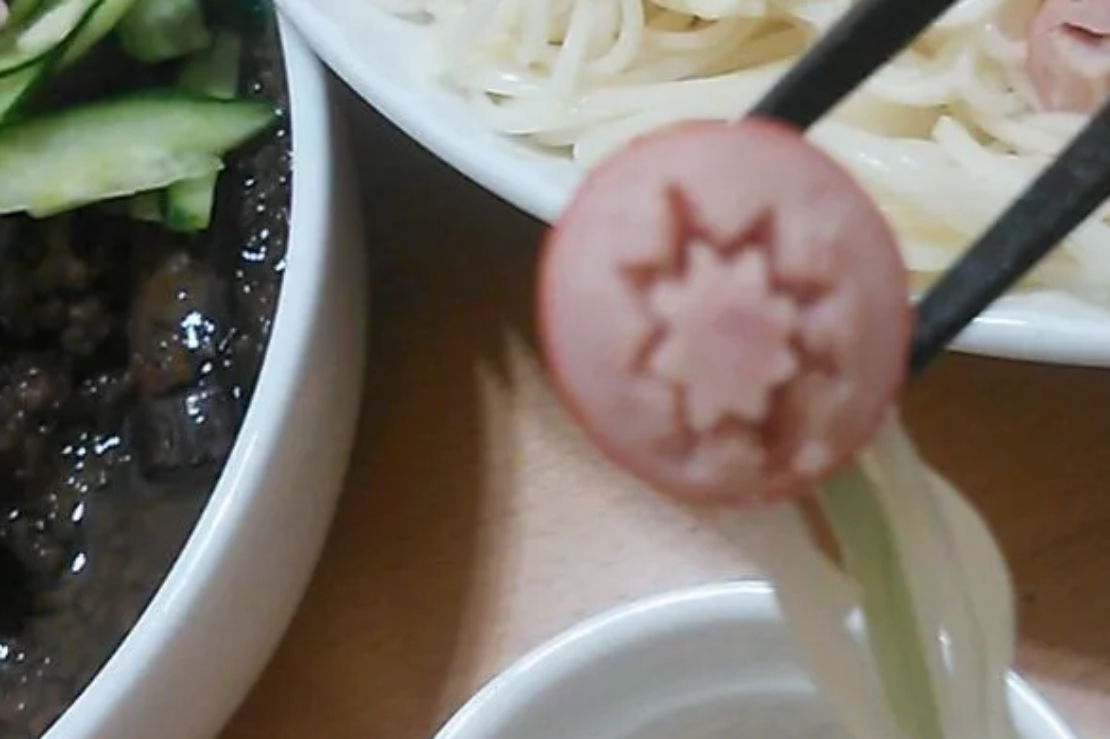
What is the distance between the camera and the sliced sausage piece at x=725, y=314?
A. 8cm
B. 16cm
B
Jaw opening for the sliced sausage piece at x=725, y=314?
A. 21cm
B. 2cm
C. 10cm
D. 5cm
B
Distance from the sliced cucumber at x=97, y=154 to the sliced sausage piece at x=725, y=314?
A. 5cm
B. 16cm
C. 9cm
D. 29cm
B
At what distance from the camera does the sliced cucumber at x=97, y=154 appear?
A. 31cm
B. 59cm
A
